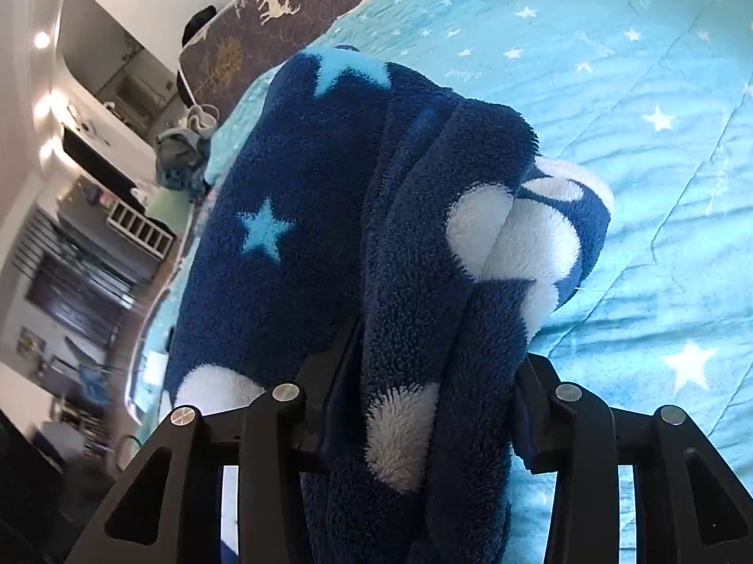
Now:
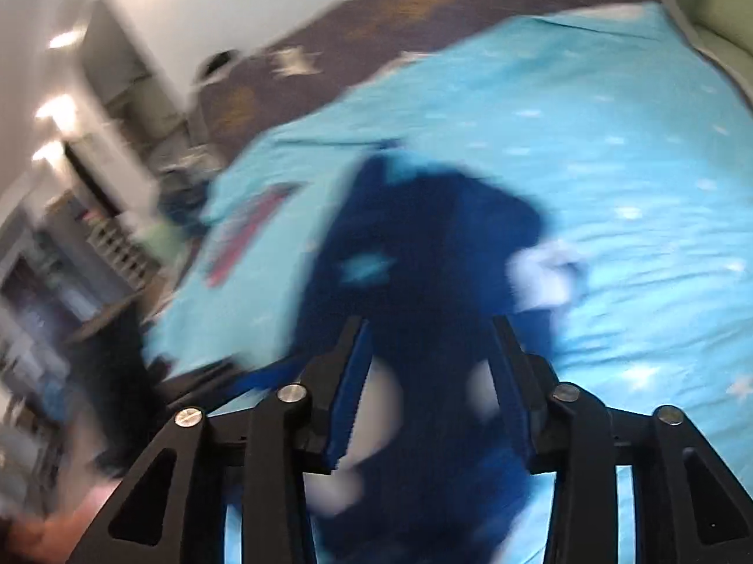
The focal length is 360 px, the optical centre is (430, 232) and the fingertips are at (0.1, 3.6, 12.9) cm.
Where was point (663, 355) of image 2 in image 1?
[722, 328]
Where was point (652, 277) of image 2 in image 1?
[699, 210]
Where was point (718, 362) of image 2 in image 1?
out of view
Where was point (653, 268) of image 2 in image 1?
[699, 198]
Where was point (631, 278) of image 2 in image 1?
[672, 211]
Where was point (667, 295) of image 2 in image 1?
[721, 236]
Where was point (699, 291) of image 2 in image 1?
out of view
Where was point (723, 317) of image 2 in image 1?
out of view
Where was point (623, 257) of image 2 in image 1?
[657, 181]
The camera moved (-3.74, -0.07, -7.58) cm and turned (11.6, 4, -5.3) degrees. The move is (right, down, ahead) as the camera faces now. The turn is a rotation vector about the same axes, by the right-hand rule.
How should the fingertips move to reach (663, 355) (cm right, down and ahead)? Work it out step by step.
Match in image 1: (722, 328)
Lens distortion: significant, but it mostly cancels in the depth
Corrected for the turn = (722, 328) rotated by (-11.6, -4, 5.3) degrees = (691, 431)
Parallax in y = 431 - 355 = 76 px
Pixels from centre = 431 - 232 = 199 px
Depth = (focal length · move down - pixels from centre · move ahead) / parallax = (360 · (-0.07) - 199 · (-7.58)) / 76 = (-25.2 - (-1508.42)) / 76 = 1483.22 / 76 = 19.5 cm
Right of the camera ≈ 15.7 cm
Down from the camera ≈ 8.3 cm
From the fingertips = (right, down, depth) - fingertips = (15.7, 8.3, 19.5) - (0.1, 3.6, 12.9) = (15.6, 4.7, 6.6) cm
Between the fingers? no
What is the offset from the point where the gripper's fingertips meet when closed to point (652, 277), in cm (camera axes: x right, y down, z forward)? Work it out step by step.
Match in image 1: (699, 210)
Lens distortion: too large to triangulate
Depth by eye ≈ 24.1 cm
Right of the camera ≈ 17.4 cm
Down from the camera ≈ 3.4 cm
From the fingertips = (right, down, depth) - fingertips = (17.4, 3.4, 24.1) - (0.1, 3.6, 12.9) = (17.3, -0.2, 11.2) cm
Between the fingers? no
